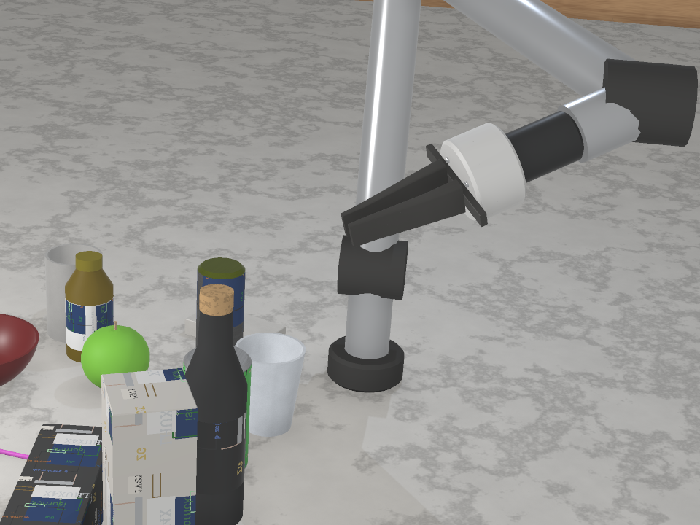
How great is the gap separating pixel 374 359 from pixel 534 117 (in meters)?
1.191

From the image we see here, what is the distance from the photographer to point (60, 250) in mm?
1548

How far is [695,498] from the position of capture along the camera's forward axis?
130.8cm

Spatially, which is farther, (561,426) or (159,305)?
(159,305)

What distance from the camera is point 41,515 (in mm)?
1099

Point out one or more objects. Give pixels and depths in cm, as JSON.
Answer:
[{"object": "bottle", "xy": [218, 411], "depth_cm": 115.4}]

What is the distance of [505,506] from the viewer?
127.3 cm

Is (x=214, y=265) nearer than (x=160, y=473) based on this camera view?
No

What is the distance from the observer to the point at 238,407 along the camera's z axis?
116.5 centimetres

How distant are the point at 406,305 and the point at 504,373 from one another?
20.6 cm

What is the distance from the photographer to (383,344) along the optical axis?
4.819ft

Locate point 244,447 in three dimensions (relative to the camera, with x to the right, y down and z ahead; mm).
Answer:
(-97, 170, 1197)

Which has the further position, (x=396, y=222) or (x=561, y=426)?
(x=561, y=426)

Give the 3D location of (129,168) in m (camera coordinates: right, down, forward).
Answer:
(-0.360, -0.154, 2.119)

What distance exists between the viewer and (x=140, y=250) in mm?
1805

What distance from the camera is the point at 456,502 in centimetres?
127.5

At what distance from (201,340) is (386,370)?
36.1 centimetres

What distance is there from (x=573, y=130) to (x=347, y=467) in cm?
45.4
